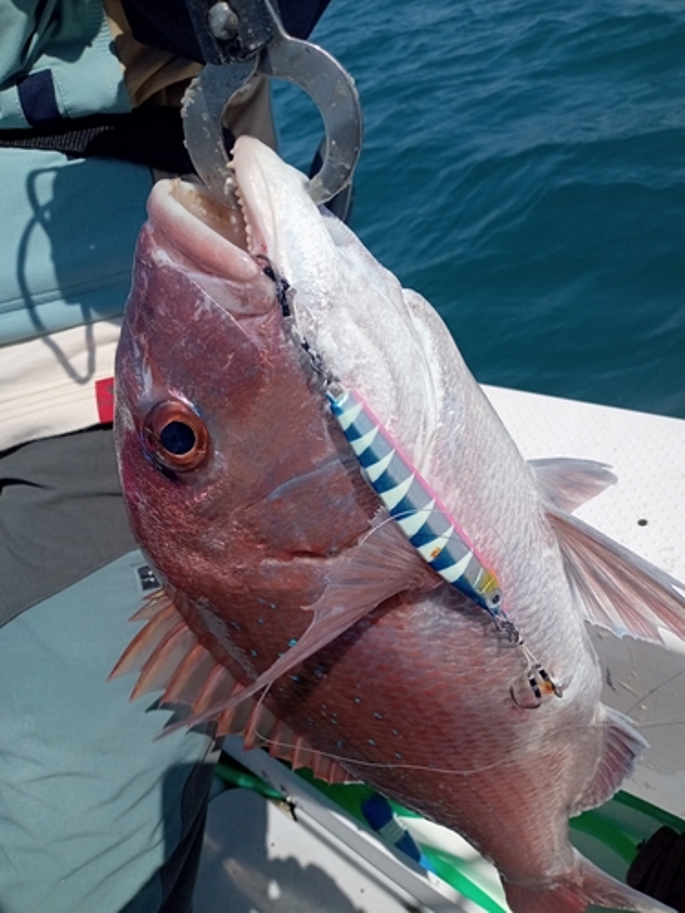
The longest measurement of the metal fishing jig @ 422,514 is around 14.3 cm.
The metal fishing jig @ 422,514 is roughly 1.5 cm across.
